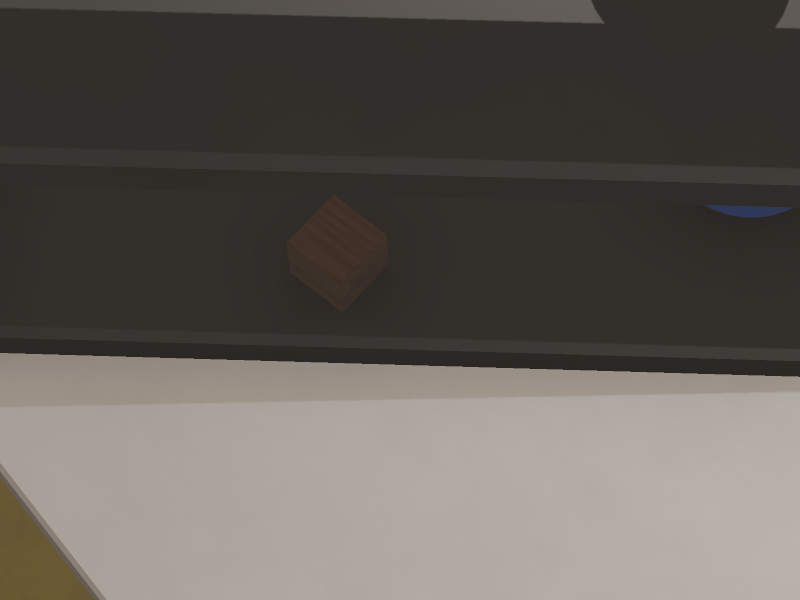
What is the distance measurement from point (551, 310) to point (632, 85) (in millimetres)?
150

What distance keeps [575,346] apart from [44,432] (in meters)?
0.219

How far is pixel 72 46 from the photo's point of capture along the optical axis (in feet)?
2.346

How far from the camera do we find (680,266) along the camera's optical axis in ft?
2.759

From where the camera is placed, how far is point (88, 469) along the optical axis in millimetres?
822

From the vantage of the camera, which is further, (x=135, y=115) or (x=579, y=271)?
(x=579, y=271)

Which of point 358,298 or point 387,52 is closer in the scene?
point 387,52

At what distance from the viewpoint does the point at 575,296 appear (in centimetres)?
83.6

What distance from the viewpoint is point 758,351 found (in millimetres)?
824

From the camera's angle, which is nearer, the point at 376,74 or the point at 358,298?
the point at 376,74

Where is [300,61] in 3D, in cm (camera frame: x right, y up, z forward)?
(-3.5, 8.4, 71.2)

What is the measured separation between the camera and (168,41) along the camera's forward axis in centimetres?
71.6

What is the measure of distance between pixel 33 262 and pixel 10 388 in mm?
53

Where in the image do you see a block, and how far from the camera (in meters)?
(337, 253), 0.813 meters

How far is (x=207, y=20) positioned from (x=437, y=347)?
0.591 feet

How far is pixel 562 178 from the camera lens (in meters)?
0.691

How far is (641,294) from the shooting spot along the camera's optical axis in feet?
2.742

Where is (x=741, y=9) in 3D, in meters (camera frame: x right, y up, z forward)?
(0.121, 0.103, 0.719)
